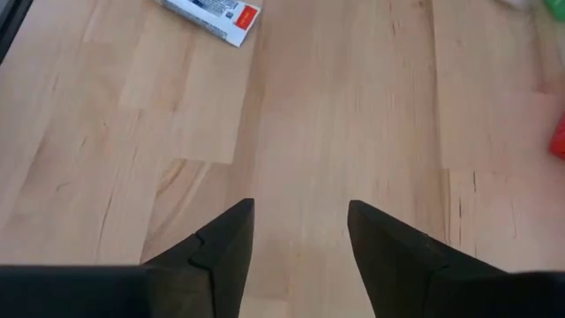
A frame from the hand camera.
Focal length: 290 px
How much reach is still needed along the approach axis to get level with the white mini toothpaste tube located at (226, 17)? 149 mm
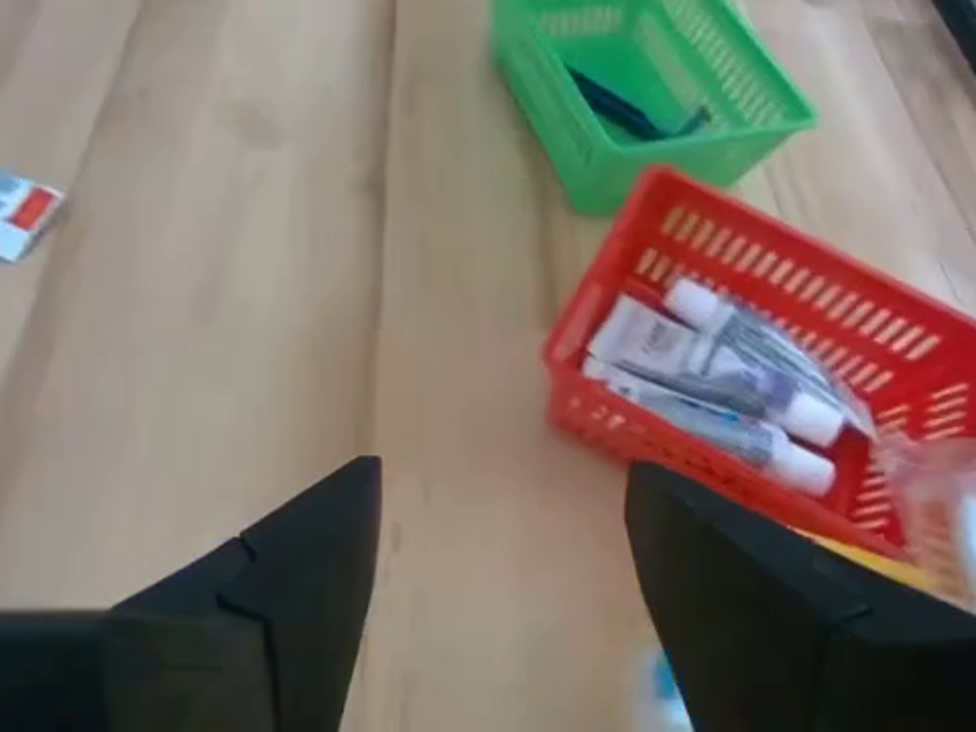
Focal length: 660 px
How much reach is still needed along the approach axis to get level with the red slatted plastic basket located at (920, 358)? 155 mm
